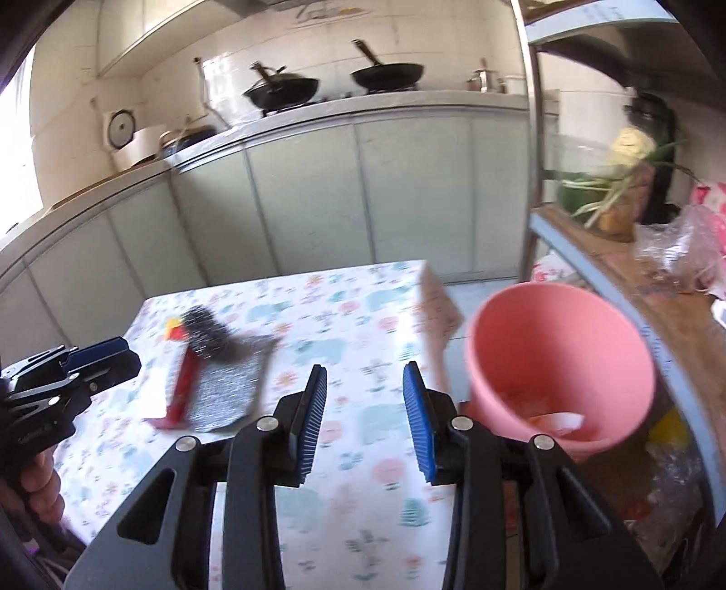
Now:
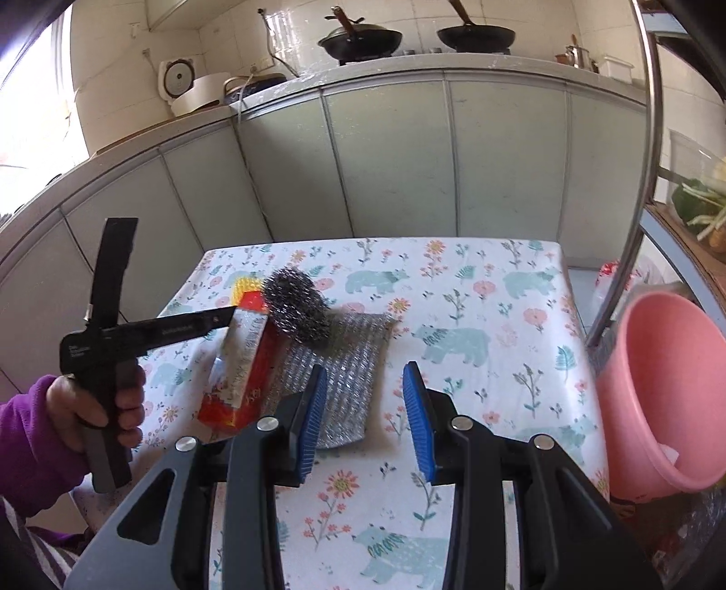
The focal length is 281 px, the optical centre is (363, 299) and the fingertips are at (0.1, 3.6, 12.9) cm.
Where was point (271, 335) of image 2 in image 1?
[192, 357]
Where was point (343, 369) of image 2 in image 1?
[237, 375]
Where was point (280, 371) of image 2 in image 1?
[198, 382]
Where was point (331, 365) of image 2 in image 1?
[228, 373]
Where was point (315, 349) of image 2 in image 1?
[220, 364]
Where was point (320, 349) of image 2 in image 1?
[223, 363]
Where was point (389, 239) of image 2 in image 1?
[282, 278]
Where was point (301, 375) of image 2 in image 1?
[211, 382]
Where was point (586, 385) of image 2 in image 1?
[427, 369]
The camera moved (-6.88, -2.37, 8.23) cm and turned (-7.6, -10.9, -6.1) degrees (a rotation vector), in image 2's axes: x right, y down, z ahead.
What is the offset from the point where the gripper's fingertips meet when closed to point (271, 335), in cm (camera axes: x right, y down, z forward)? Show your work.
Match in image 1: (192, 357)
Lens distortion: too large to triangulate
Depth: about 23.3 cm
Right of the camera: about -8.0 cm
Down from the camera: about 3.2 cm
Offset = (right, down, depth) - fingertips = (-8.0, 3.2, 23.3) - (0.1, 3.6, 12.9) = (-8.1, -0.4, 10.4) cm
Is that point where the fingertips would close? no
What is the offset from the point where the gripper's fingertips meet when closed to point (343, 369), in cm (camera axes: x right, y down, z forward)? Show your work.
Match in image 1: (237, 375)
Lens distortion: too large to triangulate
Depth: about 21.2 cm
Right of the camera = (x - centre x) * depth / focal length = (343 - 363) * 21.2 / 281 = -1.5 cm
Down from the camera = (y - centre y) * depth / focal length = (369 - 299) * 21.2 / 281 = 5.3 cm
Offset = (right, down, depth) - fingertips = (-1.5, 5.3, 21.2) - (0.1, 3.6, 12.9) = (-1.6, 1.7, 8.3) cm
Is that point where the fingertips would close? no
